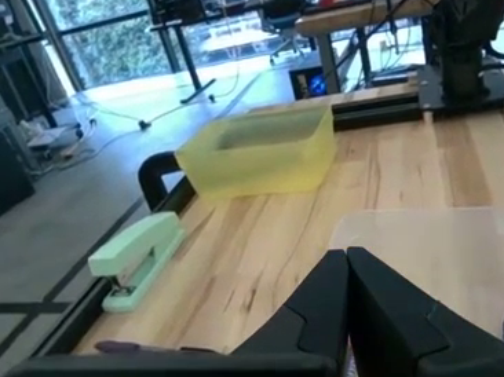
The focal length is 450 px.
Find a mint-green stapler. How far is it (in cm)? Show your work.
Pixel: (130, 260)
Edge pixels: (120, 234), (153, 280)
Span in pixels = √((153 − 120)² + (280 − 234)²) = 57 px
Physical span ≈ 5.4 cm
Distance from the camera = focal length × physical span ÷ span in pixels = 450 × 5.4 ÷ 57 = 42.6 cm
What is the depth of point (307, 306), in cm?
7.3
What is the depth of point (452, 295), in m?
0.33
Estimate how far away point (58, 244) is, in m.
2.43
